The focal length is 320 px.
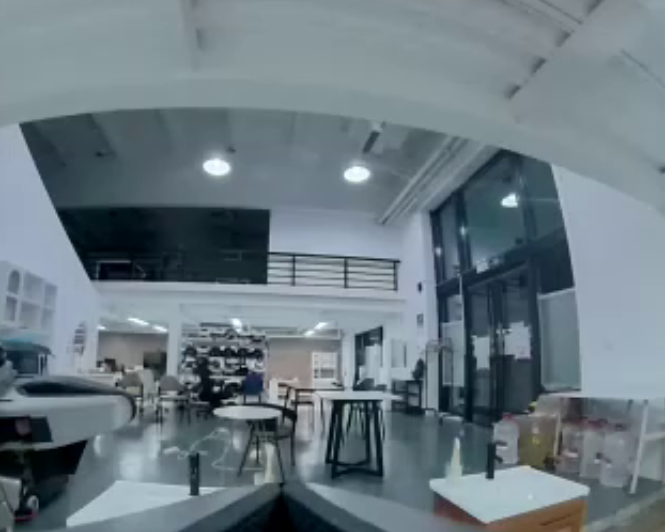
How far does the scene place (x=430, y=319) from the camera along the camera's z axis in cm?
690.3

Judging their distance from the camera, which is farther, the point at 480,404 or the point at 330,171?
the point at 330,171

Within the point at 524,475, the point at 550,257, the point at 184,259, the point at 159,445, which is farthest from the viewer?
the point at 184,259

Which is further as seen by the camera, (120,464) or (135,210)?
(135,210)

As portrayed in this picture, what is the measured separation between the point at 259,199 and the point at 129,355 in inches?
207.76

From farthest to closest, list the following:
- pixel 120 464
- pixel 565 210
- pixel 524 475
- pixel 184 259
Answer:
pixel 184 259, pixel 565 210, pixel 120 464, pixel 524 475

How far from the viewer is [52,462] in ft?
0.566

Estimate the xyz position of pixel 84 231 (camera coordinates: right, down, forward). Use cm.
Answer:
(-650.4, -115.8, 714.4)

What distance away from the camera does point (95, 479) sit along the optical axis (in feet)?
5.942

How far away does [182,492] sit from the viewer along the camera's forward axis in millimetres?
999

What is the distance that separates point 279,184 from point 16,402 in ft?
26.552

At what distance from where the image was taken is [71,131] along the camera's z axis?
18.899ft

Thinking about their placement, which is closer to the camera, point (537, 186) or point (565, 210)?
point (565, 210)

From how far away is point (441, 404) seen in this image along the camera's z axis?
6.280m

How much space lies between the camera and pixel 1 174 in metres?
2.280

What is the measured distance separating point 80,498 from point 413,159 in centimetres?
779.3

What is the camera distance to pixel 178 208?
7.634m

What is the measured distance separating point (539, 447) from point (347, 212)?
669.2 centimetres

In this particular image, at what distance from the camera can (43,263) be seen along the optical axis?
3098 mm

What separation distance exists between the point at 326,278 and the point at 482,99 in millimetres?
6068

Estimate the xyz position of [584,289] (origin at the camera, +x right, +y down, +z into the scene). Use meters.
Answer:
(2.903, 0.164, 3.292)

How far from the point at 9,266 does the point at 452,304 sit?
720.5 centimetres

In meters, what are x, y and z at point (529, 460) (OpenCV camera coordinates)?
(2.152, 1.935, 2.784)
